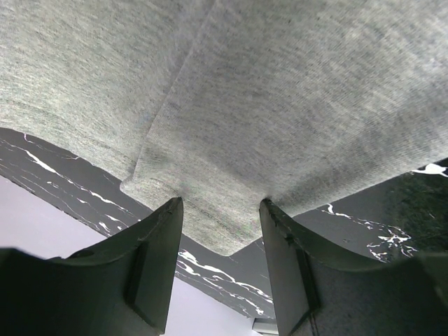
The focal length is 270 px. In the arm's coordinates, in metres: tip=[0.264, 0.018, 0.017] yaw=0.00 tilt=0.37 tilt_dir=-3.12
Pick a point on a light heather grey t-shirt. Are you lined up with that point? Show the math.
Light heather grey t-shirt: pixel (225, 105)
Where the gripper would land: (223, 201)
Offset right in the image ≈ -0.001 m
Offset up in the image ≈ 0.061 m
Image right, in the arm's axes = (cos(yaw), sin(yaw)) = (cos(0.00), sin(0.00)) = (1.000, 0.000)
Image up, in the arm's axes = (-sin(yaw), cos(yaw)) = (0.000, 1.000)
Move = offset right × image right + offset up × image up = -0.001 × (1.000, 0.000) + 0.061 × (0.000, 1.000) = (-0.001, 0.061) m
Goal = tip + move = (0.264, 0.018) + (-0.001, 0.061) = (0.263, 0.079) m
Length of the move = √((-0.001)² + 0.061²) = 0.061 m
Lined up (within 0.02 m)? 0.061 ≥ 0.02, so no
